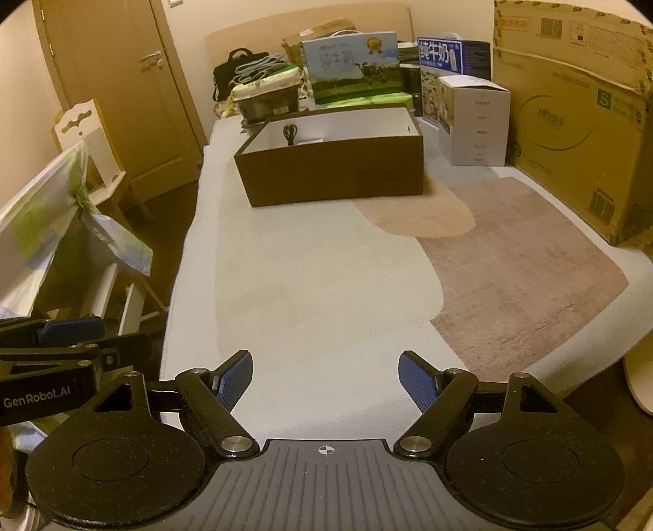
What's the camera's distance to the point at <440, 66>, in m? Answer in JSON.
=> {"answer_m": 0.620}
What's the camera's distance to the point at <516, 228>, in m? Answer in JSON.
=> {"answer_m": 0.430}
What's the camera's distance to the point at <571, 286>, in m? Answer in JSON.
=> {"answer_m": 0.328}
